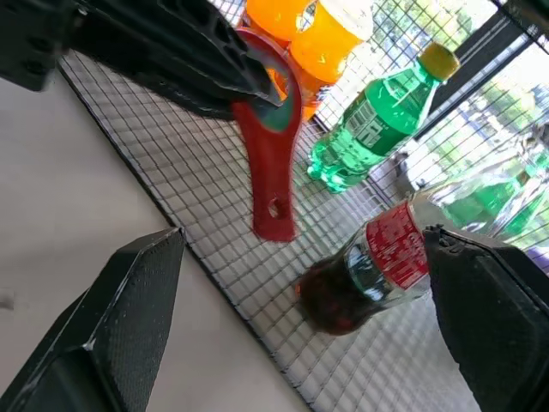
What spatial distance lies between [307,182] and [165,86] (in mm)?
235

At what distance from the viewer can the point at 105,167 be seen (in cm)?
22.1

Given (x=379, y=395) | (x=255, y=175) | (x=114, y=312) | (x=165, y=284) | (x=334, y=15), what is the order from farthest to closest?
(x=334, y=15) > (x=379, y=395) > (x=255, y=175) > (x=165, y=284) > (x=114, y=312)

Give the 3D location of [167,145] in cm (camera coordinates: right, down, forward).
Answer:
(-8.1, -4.7, 26.6)

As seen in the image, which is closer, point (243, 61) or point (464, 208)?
point (243, 61)

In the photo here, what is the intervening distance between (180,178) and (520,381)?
23.0 centimetres

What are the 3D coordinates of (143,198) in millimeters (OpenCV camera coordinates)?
(-85, -5, 224)

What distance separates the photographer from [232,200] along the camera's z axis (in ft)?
0.892

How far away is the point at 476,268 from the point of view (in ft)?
0.241

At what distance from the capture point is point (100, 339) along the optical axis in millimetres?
57

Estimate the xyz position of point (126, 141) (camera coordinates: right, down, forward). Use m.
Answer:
(-0.104, -0.046, 0.243)

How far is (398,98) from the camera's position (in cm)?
27.8

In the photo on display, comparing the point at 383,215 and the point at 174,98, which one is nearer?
the point at 174,98

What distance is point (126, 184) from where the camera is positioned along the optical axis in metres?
0.223

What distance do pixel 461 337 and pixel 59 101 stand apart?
262 mm

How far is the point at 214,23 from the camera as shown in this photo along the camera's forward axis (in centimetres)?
11.1

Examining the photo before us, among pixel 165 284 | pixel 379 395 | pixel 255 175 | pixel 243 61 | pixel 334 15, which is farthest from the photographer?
pixel 334 15

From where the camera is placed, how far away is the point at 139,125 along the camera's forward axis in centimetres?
25.9

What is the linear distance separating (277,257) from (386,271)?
0.287ft

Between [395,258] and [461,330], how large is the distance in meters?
0.120

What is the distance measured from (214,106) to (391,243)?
0.127 meters

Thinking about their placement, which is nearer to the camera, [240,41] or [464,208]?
[240,41]

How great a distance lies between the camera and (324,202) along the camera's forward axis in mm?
338
